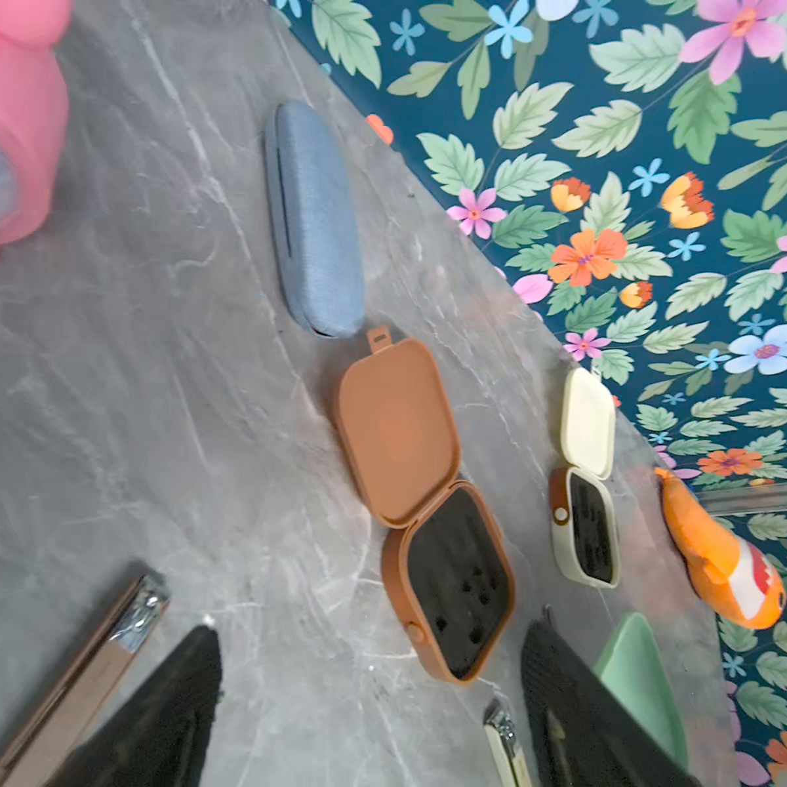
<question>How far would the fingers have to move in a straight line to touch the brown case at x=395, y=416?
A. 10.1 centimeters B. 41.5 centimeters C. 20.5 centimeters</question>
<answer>C</answer>
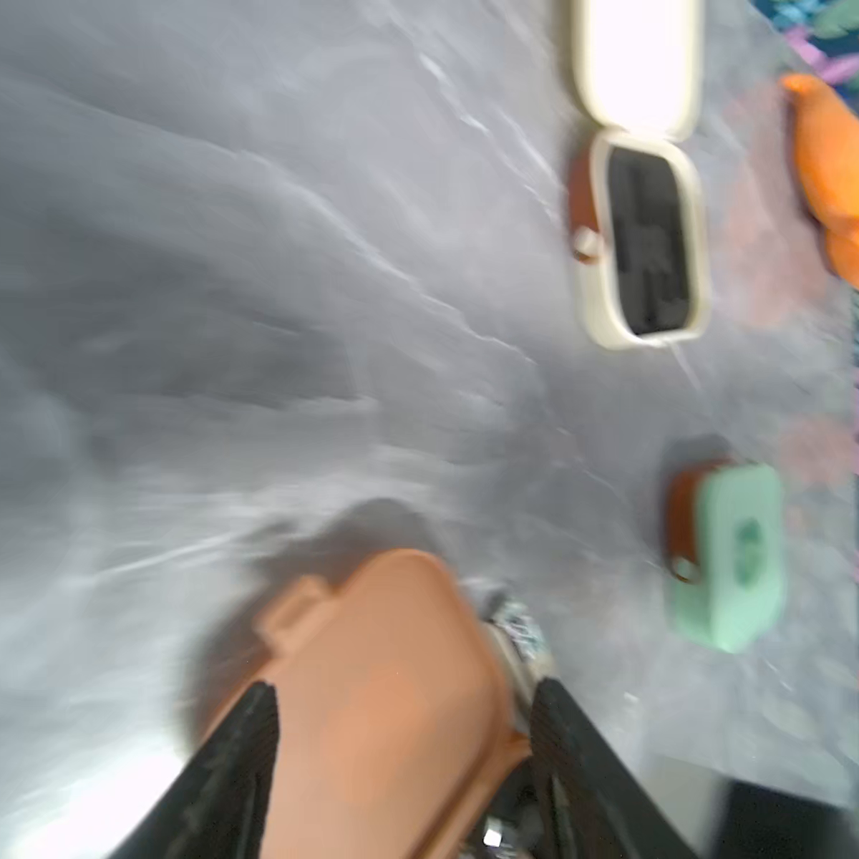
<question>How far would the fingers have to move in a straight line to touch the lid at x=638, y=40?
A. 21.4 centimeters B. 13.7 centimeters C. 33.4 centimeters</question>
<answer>C</answer>
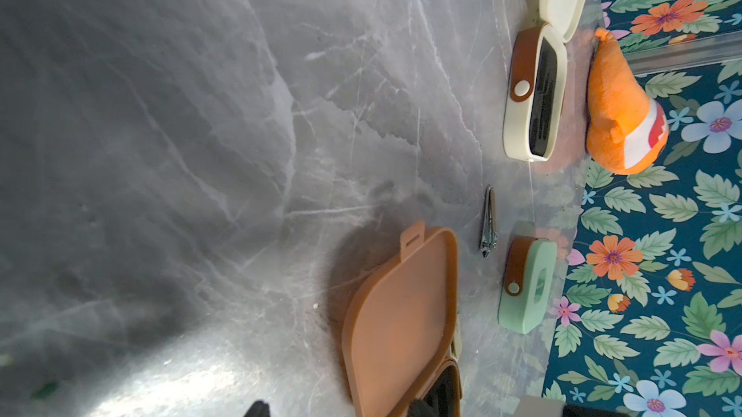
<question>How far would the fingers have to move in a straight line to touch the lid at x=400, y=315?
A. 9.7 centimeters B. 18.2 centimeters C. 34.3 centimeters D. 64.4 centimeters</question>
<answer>A</answer>
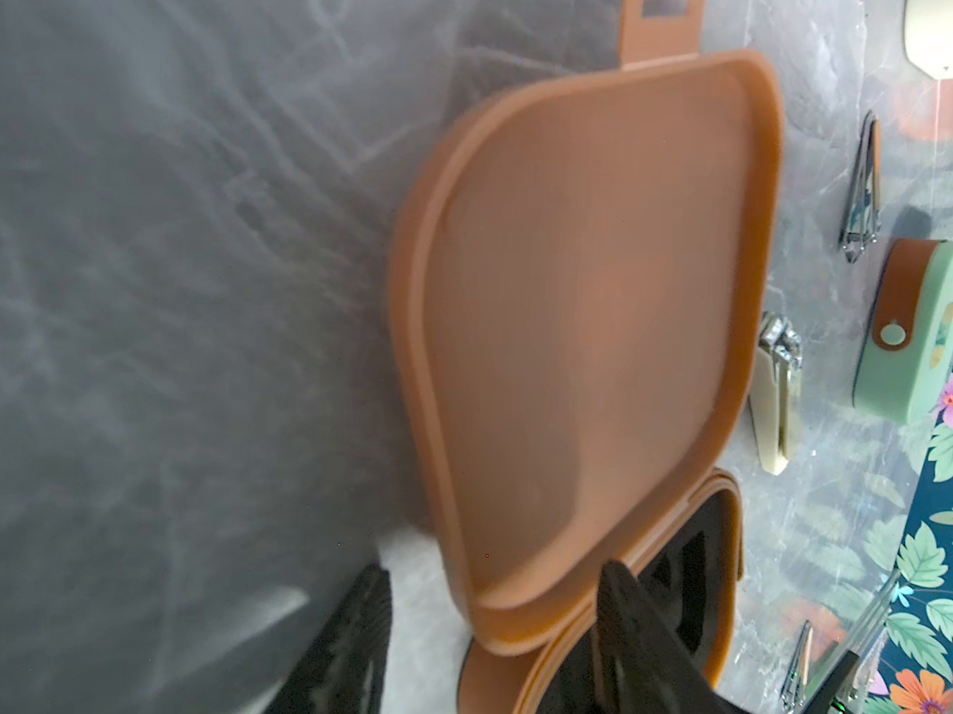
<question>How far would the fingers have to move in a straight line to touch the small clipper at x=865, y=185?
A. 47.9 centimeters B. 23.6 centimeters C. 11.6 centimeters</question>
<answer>B</answer>
